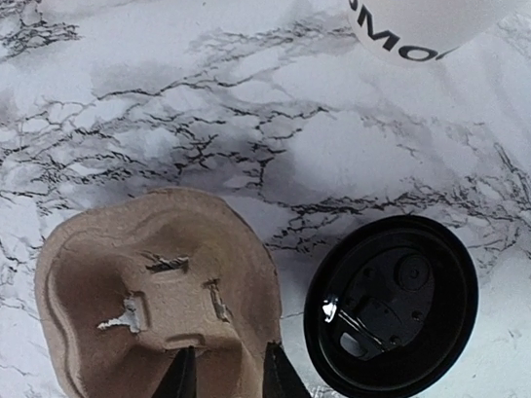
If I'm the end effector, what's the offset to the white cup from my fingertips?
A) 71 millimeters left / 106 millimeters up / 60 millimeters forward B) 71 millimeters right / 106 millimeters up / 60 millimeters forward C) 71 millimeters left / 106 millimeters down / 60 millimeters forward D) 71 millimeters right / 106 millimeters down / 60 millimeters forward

B)

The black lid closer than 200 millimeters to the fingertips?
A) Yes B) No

A)

